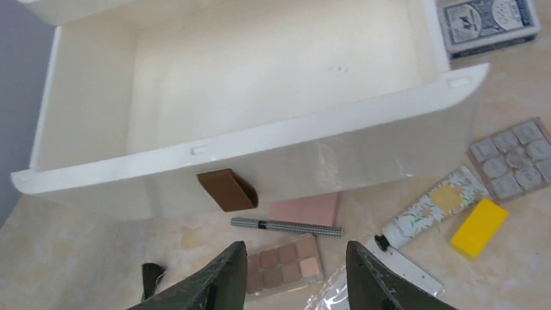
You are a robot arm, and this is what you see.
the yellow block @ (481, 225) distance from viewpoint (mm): 313
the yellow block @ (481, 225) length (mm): 52
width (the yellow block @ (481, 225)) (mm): 26
